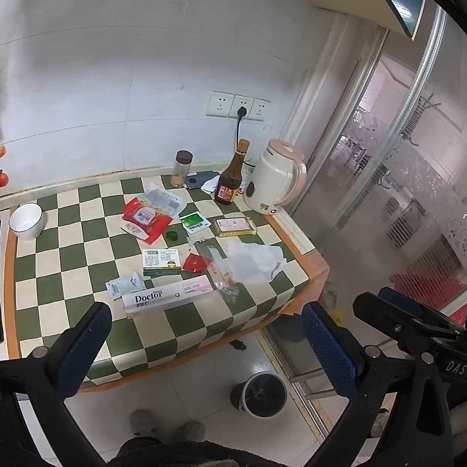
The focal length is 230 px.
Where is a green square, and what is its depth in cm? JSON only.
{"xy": [184, 318], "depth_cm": 49.4}
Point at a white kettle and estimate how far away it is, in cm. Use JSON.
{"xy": [277, 180], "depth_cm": 69.1}
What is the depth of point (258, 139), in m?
0.889
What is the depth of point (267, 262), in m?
0.662
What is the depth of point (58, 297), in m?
0.442
